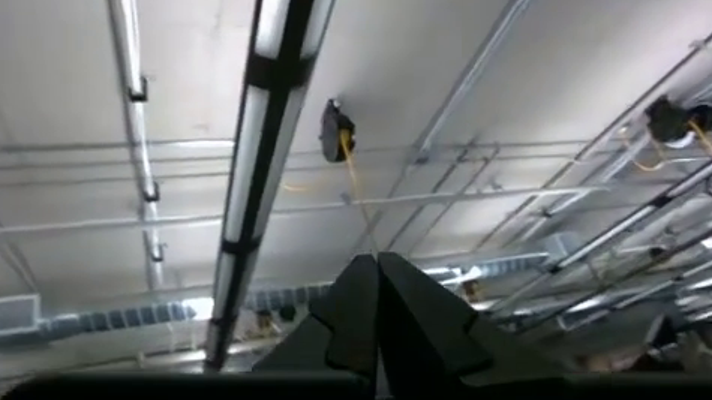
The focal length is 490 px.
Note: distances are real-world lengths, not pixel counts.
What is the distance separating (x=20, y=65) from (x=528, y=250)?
2356 mm

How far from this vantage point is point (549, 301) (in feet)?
9.496

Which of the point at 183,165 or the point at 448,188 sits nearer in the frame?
the point at 183,165

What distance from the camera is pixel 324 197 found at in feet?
5.582

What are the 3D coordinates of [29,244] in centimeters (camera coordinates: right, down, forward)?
(-116.5, 16.1, 165.2)

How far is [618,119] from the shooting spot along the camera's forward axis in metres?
1.701

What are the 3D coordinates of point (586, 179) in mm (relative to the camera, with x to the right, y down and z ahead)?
(938, -86, 2036)

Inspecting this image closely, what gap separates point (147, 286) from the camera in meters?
2.053

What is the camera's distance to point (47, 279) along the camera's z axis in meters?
1.848

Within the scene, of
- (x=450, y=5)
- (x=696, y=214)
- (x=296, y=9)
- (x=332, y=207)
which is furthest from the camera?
(x=696, y=214)

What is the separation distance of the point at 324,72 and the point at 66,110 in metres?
0.677

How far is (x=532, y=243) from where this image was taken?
2.577 metres

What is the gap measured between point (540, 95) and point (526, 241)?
3.918ft

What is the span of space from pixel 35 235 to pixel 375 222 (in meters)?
1.217

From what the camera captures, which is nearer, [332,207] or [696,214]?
[332,207]

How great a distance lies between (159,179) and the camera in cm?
150.1

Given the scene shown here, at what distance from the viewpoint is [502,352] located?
6.4 centimetres

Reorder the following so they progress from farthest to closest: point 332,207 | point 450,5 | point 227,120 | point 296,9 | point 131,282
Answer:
point 131,282 > point 332,207 > point 227,120 > point 450,5 > point 296,9

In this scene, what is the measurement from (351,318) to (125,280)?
215.2 cm

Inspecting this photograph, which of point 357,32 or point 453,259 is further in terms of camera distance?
point 453,259

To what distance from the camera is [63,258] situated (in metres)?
1.757

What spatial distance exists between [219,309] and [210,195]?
0.391 m

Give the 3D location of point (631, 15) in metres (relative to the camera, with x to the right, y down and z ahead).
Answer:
(0.734, -0.492, 1.324)
